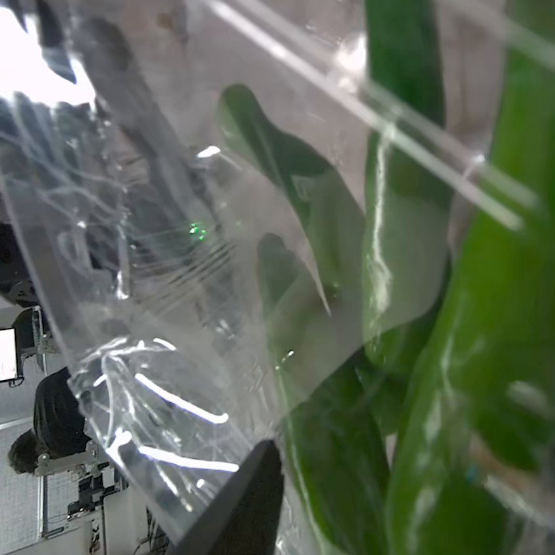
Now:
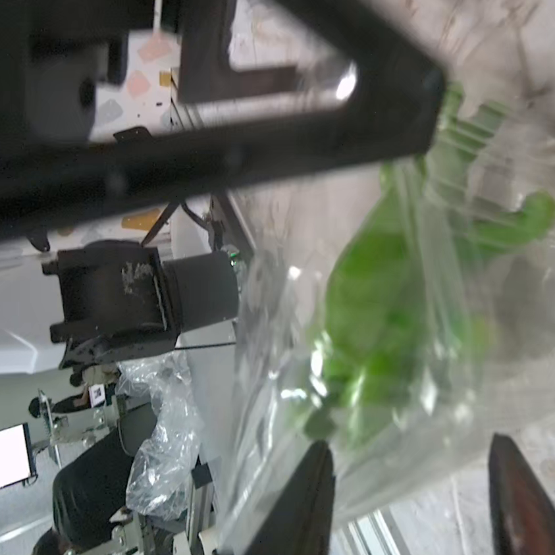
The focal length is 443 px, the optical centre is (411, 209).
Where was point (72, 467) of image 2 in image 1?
[55, 377]
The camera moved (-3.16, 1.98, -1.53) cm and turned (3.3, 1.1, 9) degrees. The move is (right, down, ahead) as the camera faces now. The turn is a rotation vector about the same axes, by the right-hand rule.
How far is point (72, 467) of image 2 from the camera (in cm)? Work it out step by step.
Same point in image 1: (55, 377)
Lens distortion: small, but non-square pixels can throw off triangulation
Estimated depth ≈ 231.1 cm
